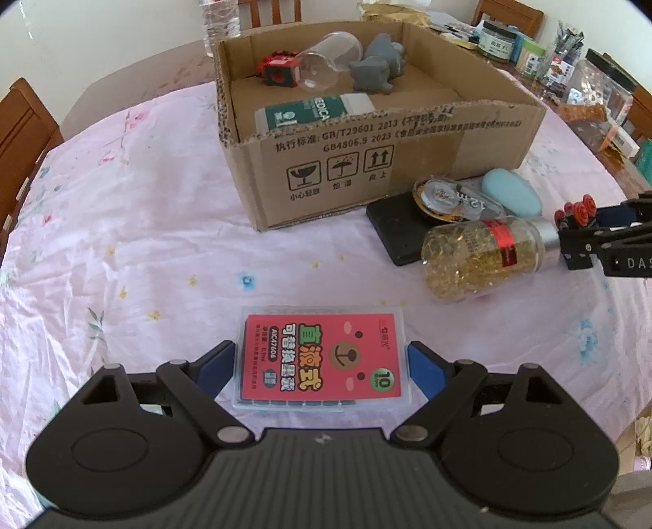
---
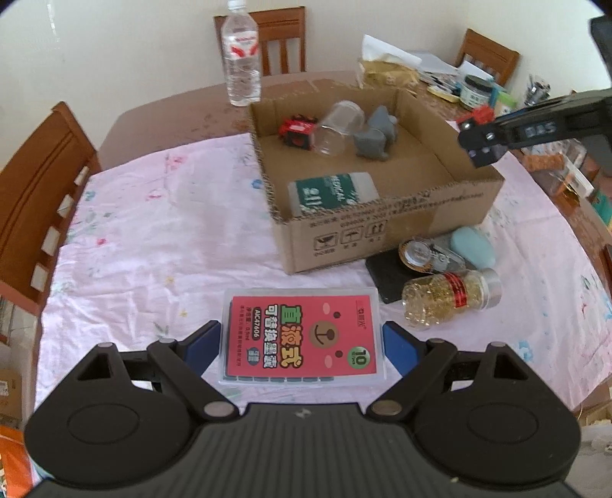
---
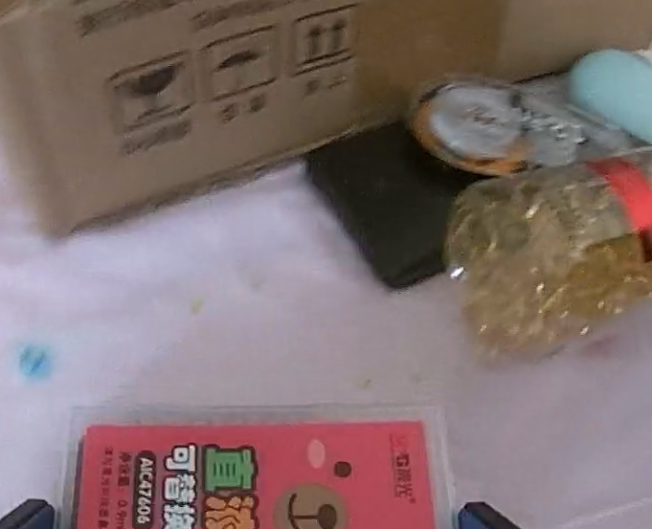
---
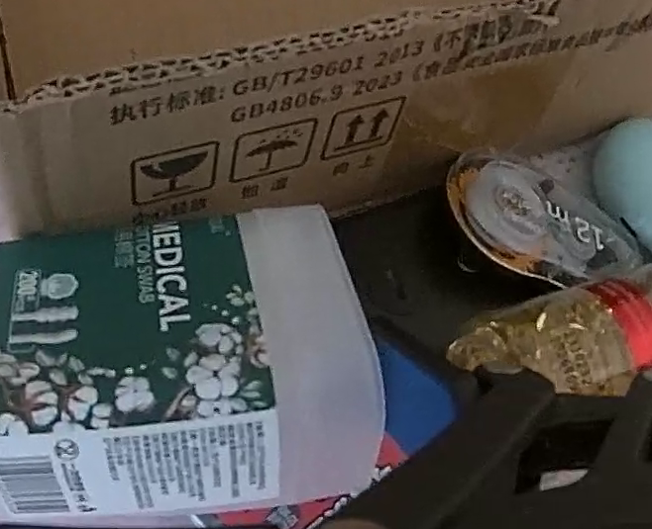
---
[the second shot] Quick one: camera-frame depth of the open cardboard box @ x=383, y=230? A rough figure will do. 250mm
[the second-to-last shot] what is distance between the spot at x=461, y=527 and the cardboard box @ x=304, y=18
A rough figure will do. 124mm
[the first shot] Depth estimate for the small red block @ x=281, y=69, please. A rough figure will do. 265mm
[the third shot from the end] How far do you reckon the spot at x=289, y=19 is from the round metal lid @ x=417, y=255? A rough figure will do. 1178mm
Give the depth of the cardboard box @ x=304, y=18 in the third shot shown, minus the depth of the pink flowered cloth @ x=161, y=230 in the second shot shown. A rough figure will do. -130mm
